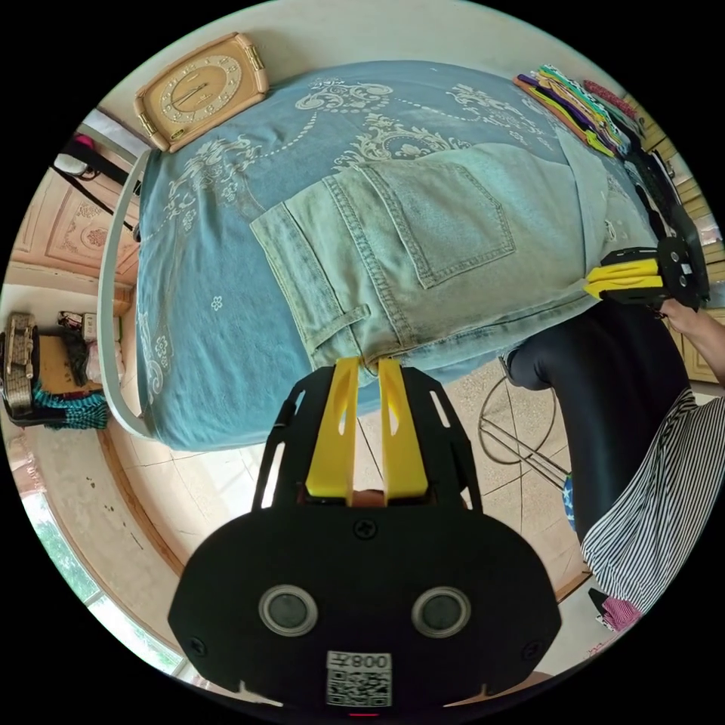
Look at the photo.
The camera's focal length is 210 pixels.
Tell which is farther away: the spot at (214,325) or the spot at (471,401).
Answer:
spot at (471,401)
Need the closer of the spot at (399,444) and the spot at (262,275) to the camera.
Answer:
spot at (399,444)
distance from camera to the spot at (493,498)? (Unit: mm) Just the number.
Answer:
877
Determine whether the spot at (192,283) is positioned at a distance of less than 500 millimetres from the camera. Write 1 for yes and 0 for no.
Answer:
1
